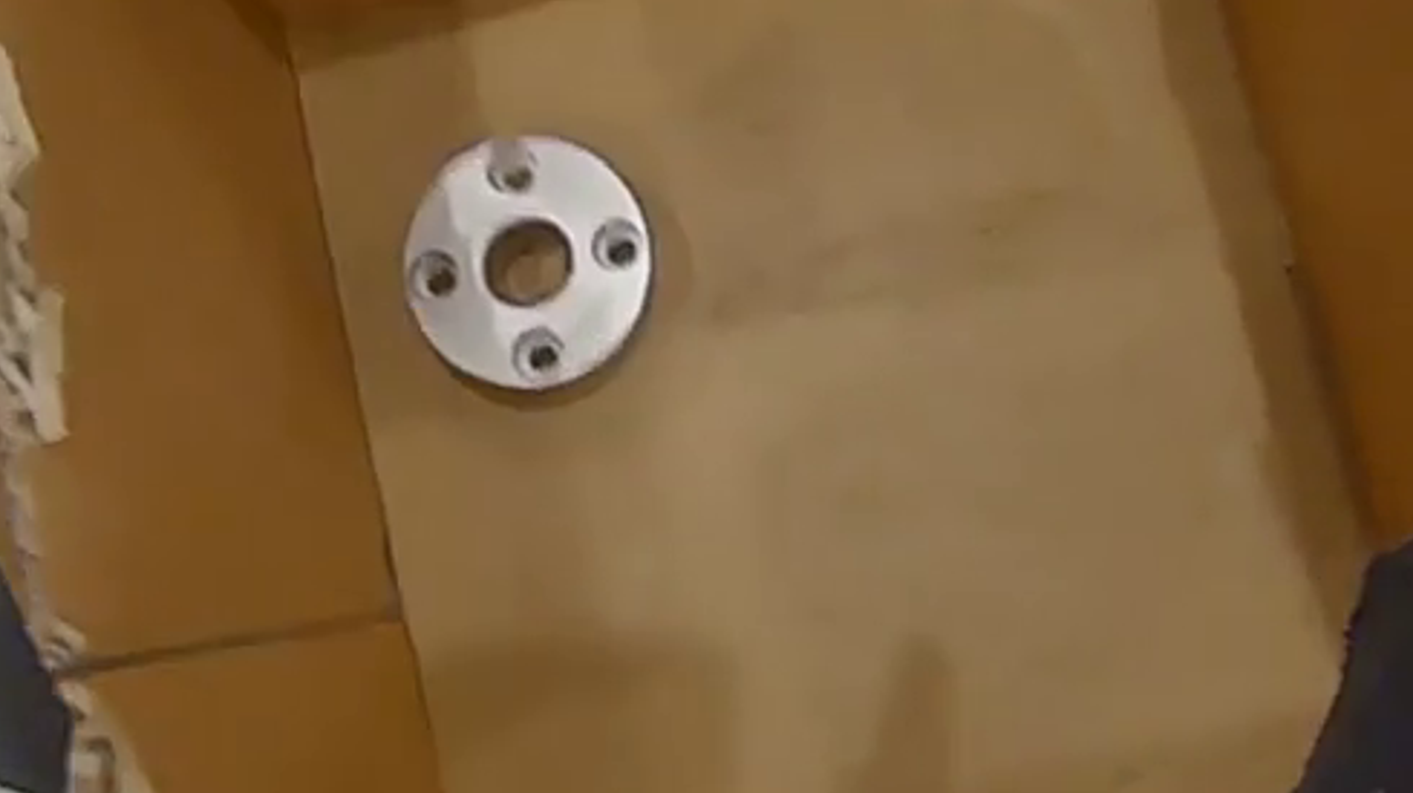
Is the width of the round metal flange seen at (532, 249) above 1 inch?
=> yes
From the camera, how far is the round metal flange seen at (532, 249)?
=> Maybe 32.7 centimetres.
